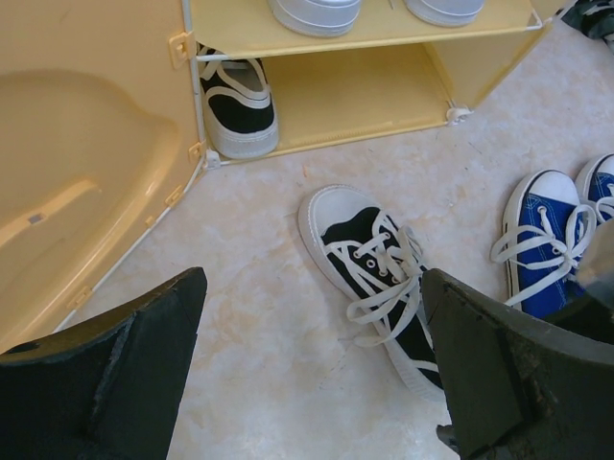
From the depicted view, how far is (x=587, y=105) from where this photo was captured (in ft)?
1.910

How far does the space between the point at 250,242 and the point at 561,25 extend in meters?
0.669

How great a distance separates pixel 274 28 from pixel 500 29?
22.0 cm

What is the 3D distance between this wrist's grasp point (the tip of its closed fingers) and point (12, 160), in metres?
0.172

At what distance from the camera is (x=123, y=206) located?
30.9 cm

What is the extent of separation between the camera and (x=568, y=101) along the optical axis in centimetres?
57.7

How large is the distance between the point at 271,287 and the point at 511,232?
290mm

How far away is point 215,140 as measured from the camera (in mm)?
401

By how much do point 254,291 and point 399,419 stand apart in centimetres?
18.9

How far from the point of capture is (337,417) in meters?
0.353

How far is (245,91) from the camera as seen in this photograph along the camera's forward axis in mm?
360

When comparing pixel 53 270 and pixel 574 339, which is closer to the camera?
pixel 574 339

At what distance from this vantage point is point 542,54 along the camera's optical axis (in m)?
0.605

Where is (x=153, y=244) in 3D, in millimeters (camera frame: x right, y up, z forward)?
(-159, -14, 372)

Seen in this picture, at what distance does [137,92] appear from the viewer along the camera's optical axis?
0.780 ft

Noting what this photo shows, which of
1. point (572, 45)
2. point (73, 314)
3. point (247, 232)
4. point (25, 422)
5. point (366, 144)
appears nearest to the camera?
point (25, 422)

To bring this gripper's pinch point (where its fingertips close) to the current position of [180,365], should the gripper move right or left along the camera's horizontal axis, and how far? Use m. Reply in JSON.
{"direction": "left", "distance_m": 0.044}

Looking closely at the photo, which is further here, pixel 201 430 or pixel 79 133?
pixel 201 430

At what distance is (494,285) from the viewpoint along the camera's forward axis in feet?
1.433

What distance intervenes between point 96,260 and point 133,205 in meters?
0.054

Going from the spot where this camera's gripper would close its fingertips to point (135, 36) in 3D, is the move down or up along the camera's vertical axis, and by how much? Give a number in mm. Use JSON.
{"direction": "up", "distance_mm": 129}

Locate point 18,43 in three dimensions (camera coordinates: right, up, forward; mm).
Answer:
(-125, 80, 158)

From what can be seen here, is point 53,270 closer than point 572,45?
Yes

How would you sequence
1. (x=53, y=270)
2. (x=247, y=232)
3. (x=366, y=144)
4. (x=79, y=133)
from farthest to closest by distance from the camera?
(x=366, y=144) → (x=247, y=232) → (x=53, y=270) → (x=79, y=133)

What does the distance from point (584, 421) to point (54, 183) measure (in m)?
0.271

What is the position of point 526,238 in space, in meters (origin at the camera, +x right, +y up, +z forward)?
(0.245, -0.008, 0.425)

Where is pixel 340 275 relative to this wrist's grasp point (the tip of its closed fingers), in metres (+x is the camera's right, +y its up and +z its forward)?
(0.027, -0.025, 0.220)
